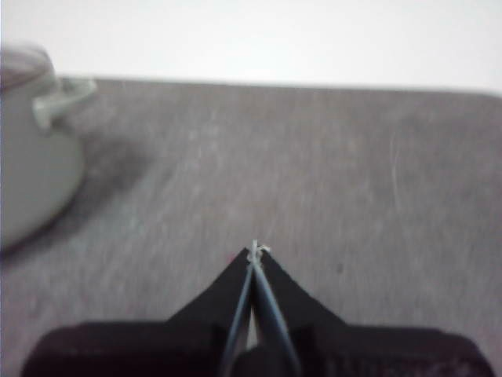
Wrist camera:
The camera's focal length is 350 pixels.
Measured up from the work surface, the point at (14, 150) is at 92 millimetres.
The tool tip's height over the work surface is 118 millimetres.
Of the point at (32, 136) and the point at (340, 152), the point at (340, 152) is lower.
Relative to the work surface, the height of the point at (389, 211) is 0 millimetres.
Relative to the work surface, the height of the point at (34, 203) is 46 millimetres.
